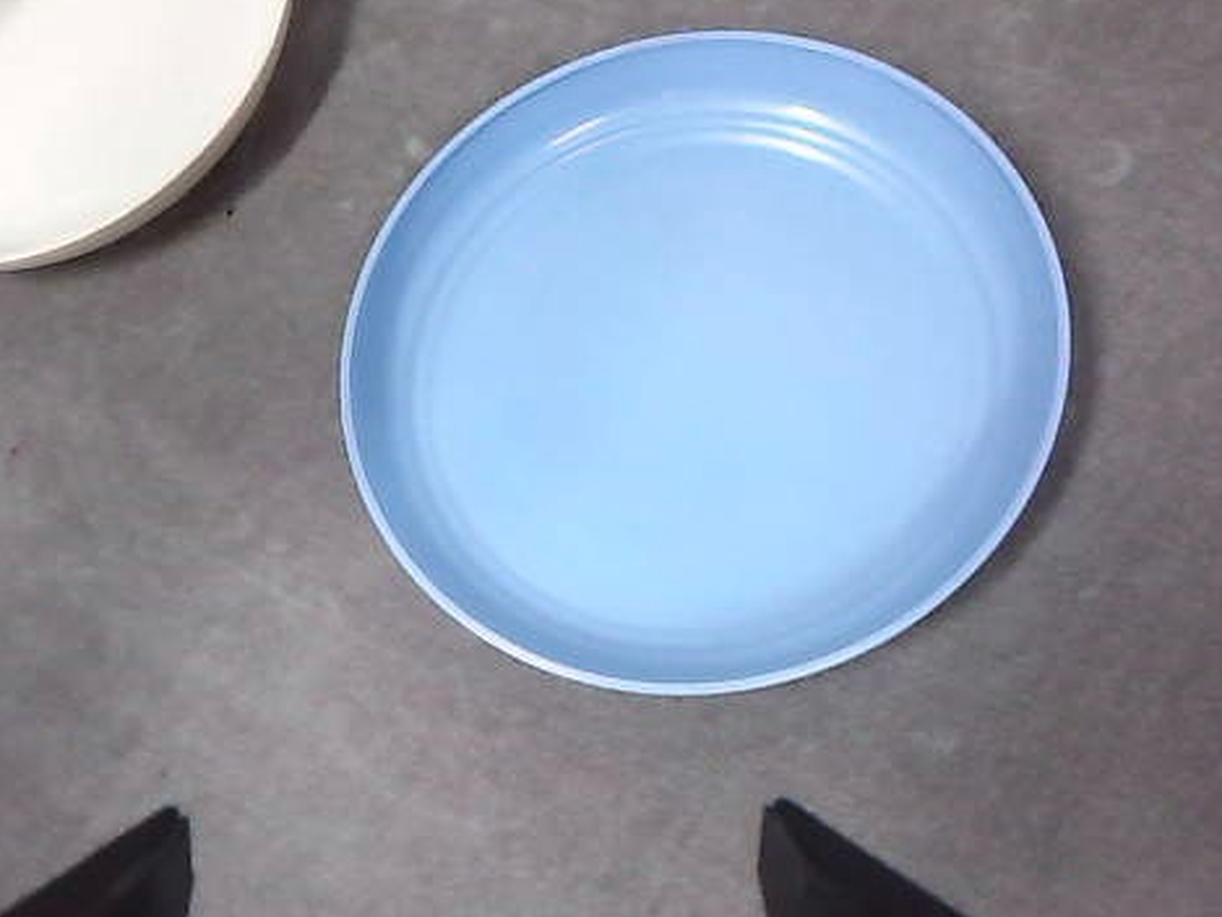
Query: From the camera's point of view, which is nearer: the blue plate @ (710, 358) or the white plate @ (37, 87)?
Result: blue plate
Query: How wide must the gripper open to fit around the blue plate @ (710, 358) in centimetres? Leave out the unit.
Result: 20.0
Query: What's the length of the vector from the white plate @ (37, 87) to the blue plate @ (710, 358) in centimetres? Leave out the unit.
Result: 27.1
